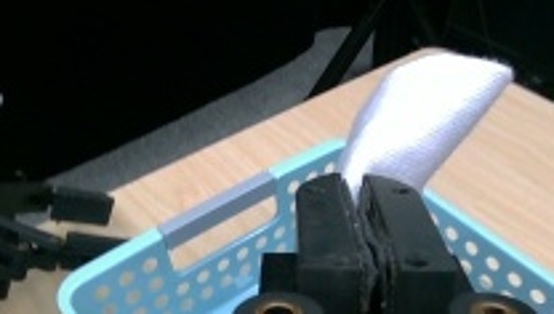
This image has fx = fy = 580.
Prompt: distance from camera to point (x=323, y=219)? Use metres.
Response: It's about 0.093m away.

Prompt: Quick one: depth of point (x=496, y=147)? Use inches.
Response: Depth: 20.1in.

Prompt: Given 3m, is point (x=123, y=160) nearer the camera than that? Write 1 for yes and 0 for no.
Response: 1

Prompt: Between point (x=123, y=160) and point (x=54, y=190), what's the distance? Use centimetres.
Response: 102.1cm or so.

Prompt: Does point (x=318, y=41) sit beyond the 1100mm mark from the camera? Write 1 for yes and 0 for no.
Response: 1

